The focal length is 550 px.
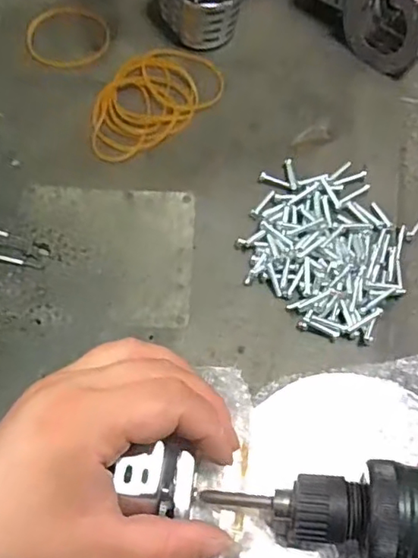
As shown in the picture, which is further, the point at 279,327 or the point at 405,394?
the point at 279,327

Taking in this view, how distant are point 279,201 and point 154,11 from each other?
180 mm

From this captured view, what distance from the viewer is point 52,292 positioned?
305 millimetres

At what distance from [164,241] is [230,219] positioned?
42 millimetres

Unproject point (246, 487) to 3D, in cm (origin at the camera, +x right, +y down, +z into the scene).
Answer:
(1.7, 9.3, 23.7)

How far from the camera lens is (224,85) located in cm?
39.2

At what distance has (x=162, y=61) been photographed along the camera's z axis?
395 mm

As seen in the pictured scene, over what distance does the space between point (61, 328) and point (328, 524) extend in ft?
0.559

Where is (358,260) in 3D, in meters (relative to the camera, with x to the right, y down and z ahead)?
(0.085, -0.010, 0.318)

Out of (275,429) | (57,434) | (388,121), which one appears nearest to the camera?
(57,434)

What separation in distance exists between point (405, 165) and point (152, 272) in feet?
0.586

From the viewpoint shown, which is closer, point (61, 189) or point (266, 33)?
point (61, 189)

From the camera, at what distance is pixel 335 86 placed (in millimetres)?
396

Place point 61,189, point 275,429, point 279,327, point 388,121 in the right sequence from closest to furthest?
point 275,429 → point 279,327 → point 61,189 → point 388,121

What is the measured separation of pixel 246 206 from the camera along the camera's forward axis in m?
0.344

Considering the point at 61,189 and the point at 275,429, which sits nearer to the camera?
the point at 275,429

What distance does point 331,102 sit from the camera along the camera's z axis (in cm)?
38.9

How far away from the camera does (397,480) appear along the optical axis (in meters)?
0.207

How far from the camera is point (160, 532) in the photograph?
8.12 inches

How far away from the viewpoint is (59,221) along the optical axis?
0.328 meters

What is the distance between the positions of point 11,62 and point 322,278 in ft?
0.843

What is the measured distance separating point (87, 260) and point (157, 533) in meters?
0.163

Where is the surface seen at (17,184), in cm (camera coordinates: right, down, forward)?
(-11.6, -5.6, 34.5)
